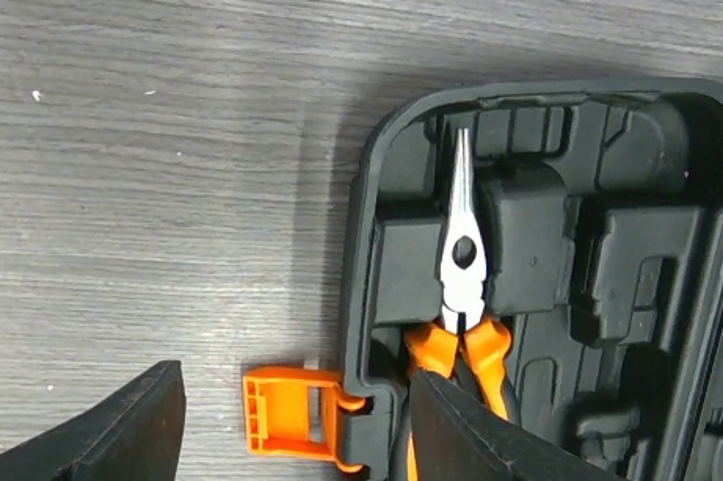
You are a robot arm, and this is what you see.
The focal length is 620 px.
Question: Could you work out how far sideways the hand needs to shift to line up with the black tool case at (640, 202)?
Answer: Right by 127 mm.

Question: how far is the pliers at (466, 331) off the gripper centerline, left or right?
Answer: Right by 63 mm.

Question: i need the depth for the black tool case at (640, 202)
Answer: Roughly 227 mm.

